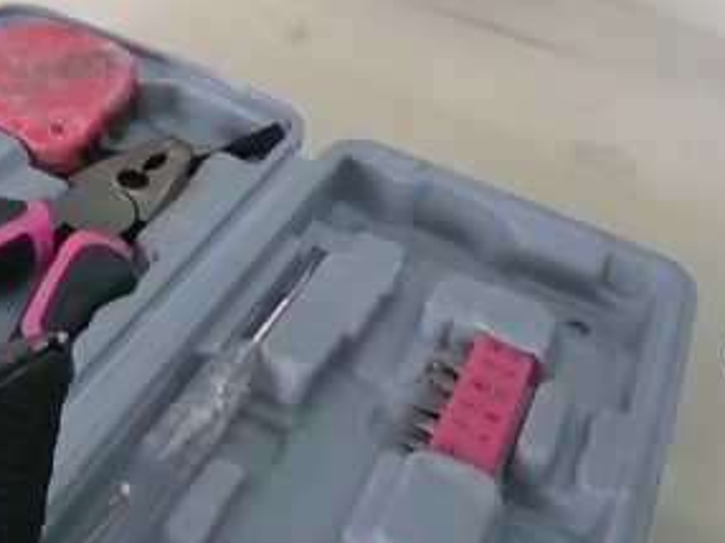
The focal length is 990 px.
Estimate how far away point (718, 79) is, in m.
0.432
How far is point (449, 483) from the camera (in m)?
0.217
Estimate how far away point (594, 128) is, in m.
0.385
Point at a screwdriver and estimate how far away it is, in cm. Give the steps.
Position in the image: (193, 422)
Opposite edges: (163, 414), (214, 447)
Span in pixels = √((214 - 163)² + (447 - 414)²) = 61 px
Actual span ≈ 1.4 cm
Distance from the camera = focal length · actual span / span in pixels = 990 · 1.4 / 61 = 22.7 cm
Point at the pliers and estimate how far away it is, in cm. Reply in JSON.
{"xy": [74, 237], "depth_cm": 25.6}
